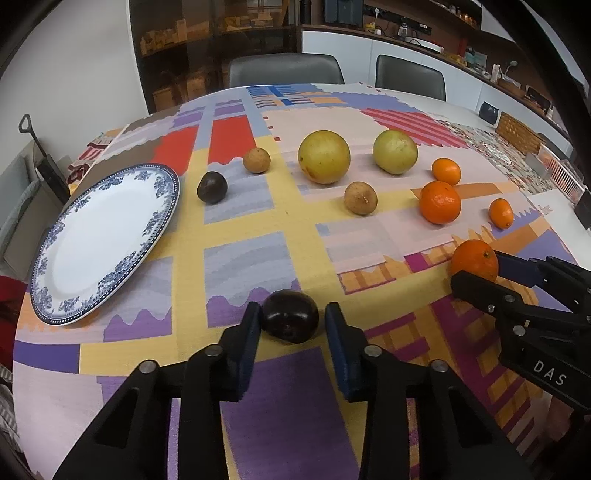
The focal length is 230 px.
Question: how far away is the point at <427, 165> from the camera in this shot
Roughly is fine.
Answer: 24cm

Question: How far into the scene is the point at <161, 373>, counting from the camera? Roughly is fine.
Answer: 7cm

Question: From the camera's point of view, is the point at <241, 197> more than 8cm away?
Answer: Yes

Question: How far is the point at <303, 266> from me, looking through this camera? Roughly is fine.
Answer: 15cm

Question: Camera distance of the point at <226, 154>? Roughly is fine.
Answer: 25cm

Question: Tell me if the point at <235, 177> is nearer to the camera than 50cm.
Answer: Yes

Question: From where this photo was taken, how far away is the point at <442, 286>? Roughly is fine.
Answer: 14cm

